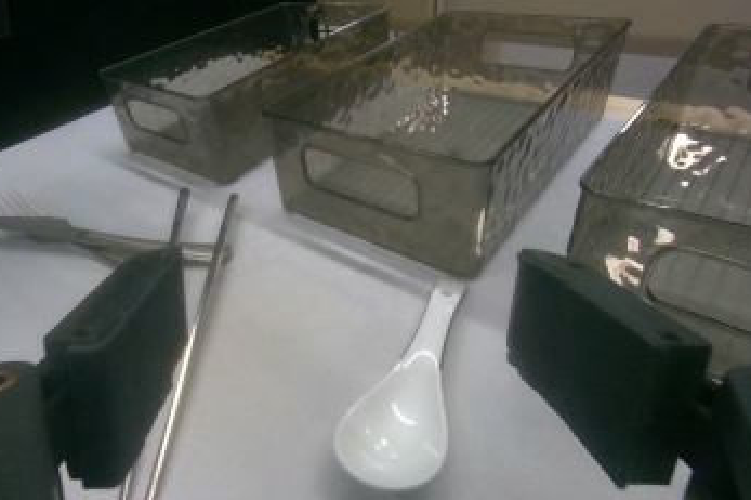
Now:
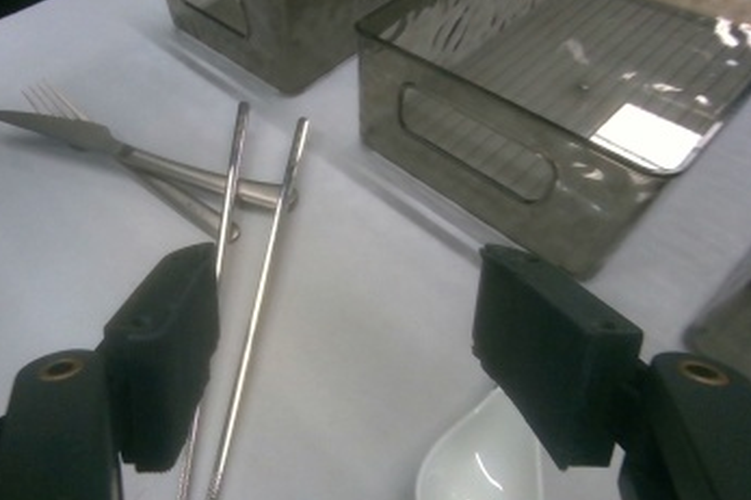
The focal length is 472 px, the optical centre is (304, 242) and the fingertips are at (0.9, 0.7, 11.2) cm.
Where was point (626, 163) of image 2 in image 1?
[464, 164]
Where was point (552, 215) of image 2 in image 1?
[430, 226]
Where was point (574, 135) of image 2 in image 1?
[425, 152]
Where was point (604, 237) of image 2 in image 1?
[470, 235]
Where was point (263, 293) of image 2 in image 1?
[198, 328]
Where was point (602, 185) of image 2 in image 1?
[454, 188]
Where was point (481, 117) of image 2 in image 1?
[363, 158]
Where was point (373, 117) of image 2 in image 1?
[289, 185]
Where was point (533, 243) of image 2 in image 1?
[428, 256]
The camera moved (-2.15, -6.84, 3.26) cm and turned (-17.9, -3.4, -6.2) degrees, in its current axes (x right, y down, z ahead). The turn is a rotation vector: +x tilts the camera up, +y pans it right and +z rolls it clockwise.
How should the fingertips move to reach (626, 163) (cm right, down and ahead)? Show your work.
Same point in image 1: (464, 164)
Lens distortion: small
Corrected for the turn = (464, 164) rotated by (17.9, 3.4, 6.2) degrees = (532, 18)
Parallax in y = 18 − 163 = -145 px
Pixels from centre = 18 − 242 = -224 px
Depth = (focal length × move down − pixels from centre × move ahead) ÷ parallax = (472 × (-6.84) − (-224) × 3.26) ÷ (-145) = (-3228.48 − (-730.24)) ÷ (-145) = -2498.24 ÷ (-145) = 17.2 cm
Right of the camera ≈ 11.9 cm
Down from the camera ≈ -2.9 cm
Offset = (right, down, depth) − fingertips = (11.9, -2.9, 17.2) − (0.9, 0.7, 11.2) = (11.0, -3.6, 6.0) cm
Between the fingers? no
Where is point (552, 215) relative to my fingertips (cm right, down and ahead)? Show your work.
Same point in image 1: (430, 226)
Lens distortion: small
Corrected for the turn = (430, 226) rotated by (17.9, 3.4, 6.2) degrees = (478, 87)
Parallax in y = 87 − 215 = -128 px
Pixels from centre = 87 − 242 = -155 px
Depth = (focal length × move down − pixels from centre × move ahead) ÷ parallax = (472 × (-6.84) − (-155) × 3.26) ÷ (-128) = (-3228.48 − (-505.3)) ÷ (-128) = -2723.18 ÷ (-128) = 21.3 cm
Right of the camera = (x − centre x) × depth ÷ focal length = (552 − 304) × 21.3 ÷ 472 = 11.2 cm
Down from the camera = (y − centre y) × depth ÷ focal length = (215 − 242) × 21.3 ÷ 472 = -1.2 cm
Offset = (right, down, depth) − fingertips = (11.2, -1.2, 21.3) − (0.9, 0.7, 11.2) = (10.3, -1.9, 10.1) cm
Between the fingers? no
